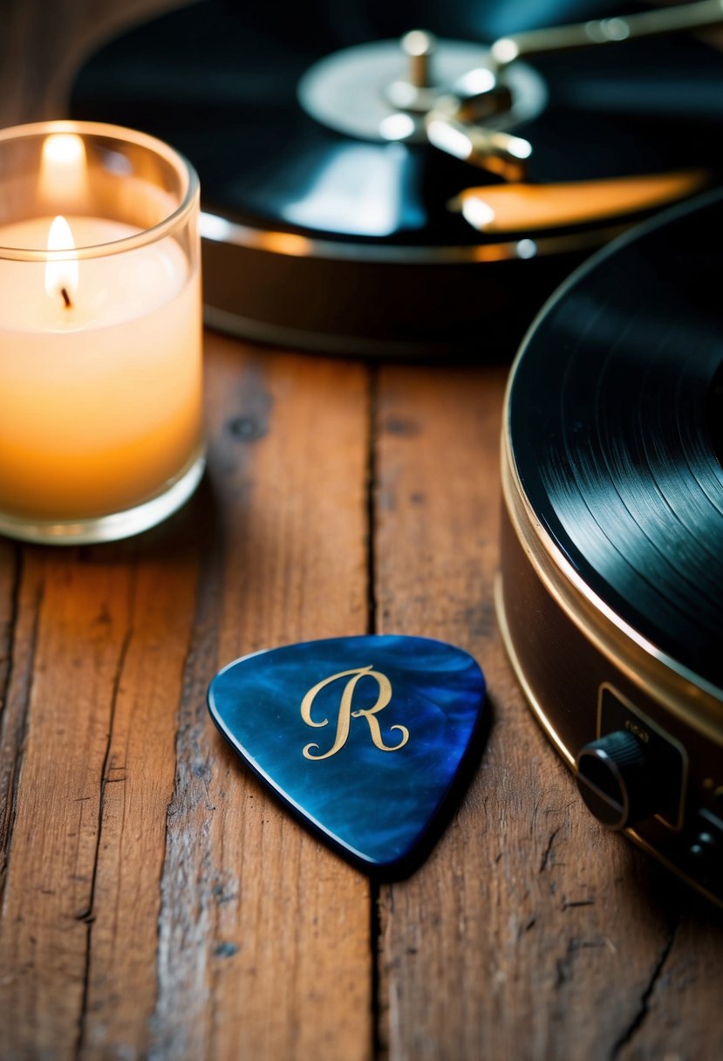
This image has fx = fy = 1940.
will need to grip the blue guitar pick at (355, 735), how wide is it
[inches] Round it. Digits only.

1

